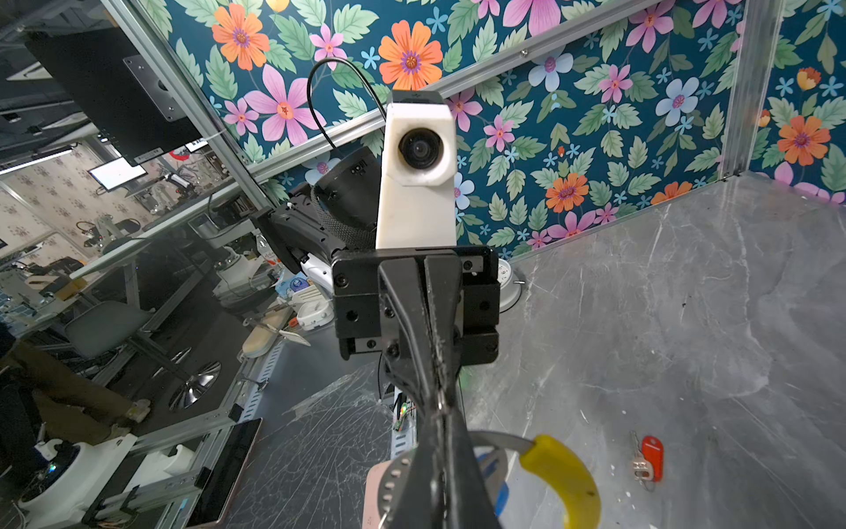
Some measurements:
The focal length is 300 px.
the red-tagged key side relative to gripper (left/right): right
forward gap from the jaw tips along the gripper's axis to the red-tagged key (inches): 6.4
